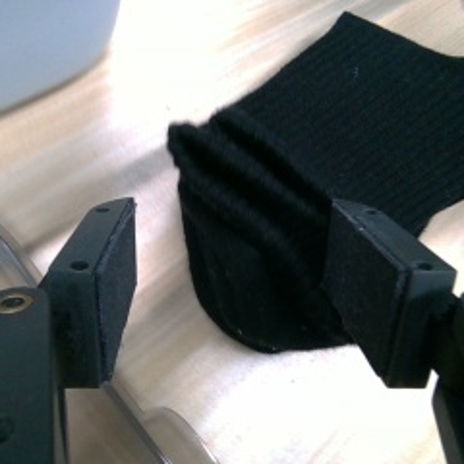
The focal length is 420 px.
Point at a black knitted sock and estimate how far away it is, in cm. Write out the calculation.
Position in the image: (389, 126)
Edge pixels: (198, 294), (442, 54)
Apparent span = √((442 − 198)² + (294 − 54)²) = 342 px
Physical span ≈ 12.3 cm
Distance from the camera = focal length × physical span ÷ apparent span = 420 × 12.3 ÷ 342 = 15.1 cm
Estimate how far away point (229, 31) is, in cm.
17.6
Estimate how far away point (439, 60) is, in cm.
15.0
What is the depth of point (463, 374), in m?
0.069
